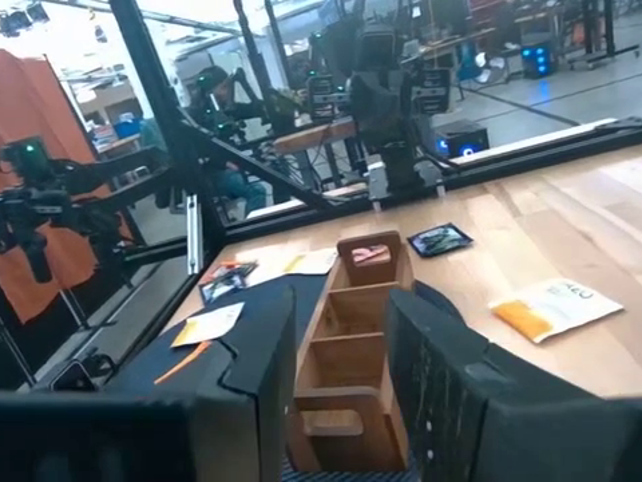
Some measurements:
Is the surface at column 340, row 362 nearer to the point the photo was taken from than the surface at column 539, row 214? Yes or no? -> yes
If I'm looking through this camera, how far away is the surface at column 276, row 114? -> 6.9 feet
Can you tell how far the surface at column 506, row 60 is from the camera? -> 14.4 feet
